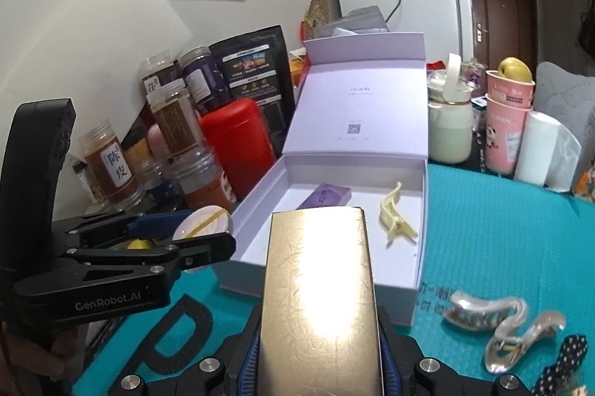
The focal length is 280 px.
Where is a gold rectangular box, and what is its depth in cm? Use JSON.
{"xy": [319, 388], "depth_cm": 8.3}
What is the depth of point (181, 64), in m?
0.357
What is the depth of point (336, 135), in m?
0.400
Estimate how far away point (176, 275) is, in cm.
13.2
